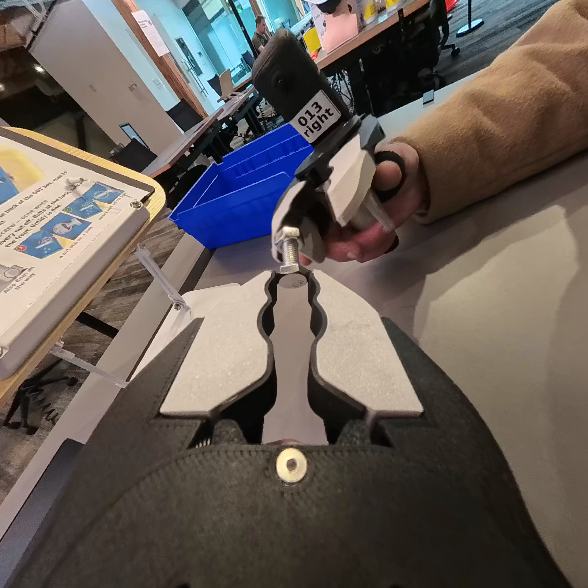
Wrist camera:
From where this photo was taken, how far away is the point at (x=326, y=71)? The depth is 136 cm.
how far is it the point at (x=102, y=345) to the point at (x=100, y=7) Close to 634 cm.
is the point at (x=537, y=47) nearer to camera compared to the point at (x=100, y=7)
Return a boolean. true
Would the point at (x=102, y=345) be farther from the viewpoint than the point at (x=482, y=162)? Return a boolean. true
